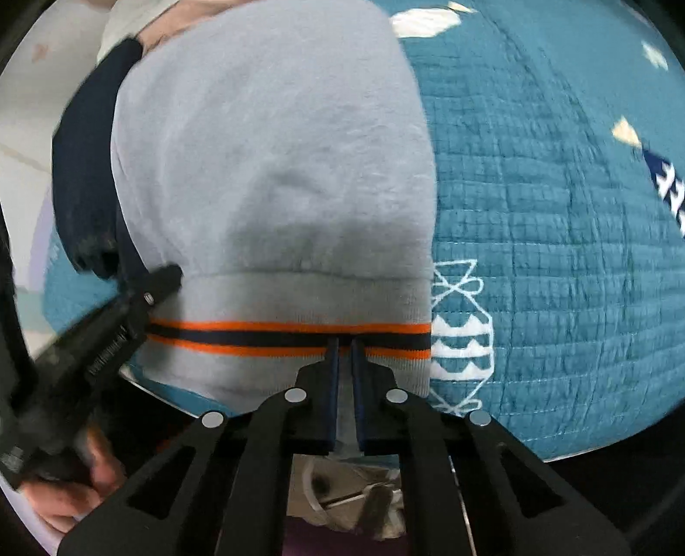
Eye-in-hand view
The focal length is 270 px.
Q1. The spot at pixel [246, 201] vs the spot at pixel [326, 383]: is the first one nearer the camera?
A1. No.

Q2. Work out how far the spot at pixel [459, 251] is from the camera's viewpoint. Use centimetres. Just the number.
A2. 13.3

Q3. If you measured straight from the spot at pixel [326, 383] to the spot at pixel [469, 76] with a ruler, what would you get? Use centimetres. Just the number.
A3. 22.7

Q4. Any idea how far the spot at pixel [385, 97] is from the spot at pixel [376, 136]? Use centimetres. Just the number.
A4. 2.9

Q5. How far is the spot at pixel [469, 76] from where the picture was taken? Use centimetres. Just the number.
A5. 14.5

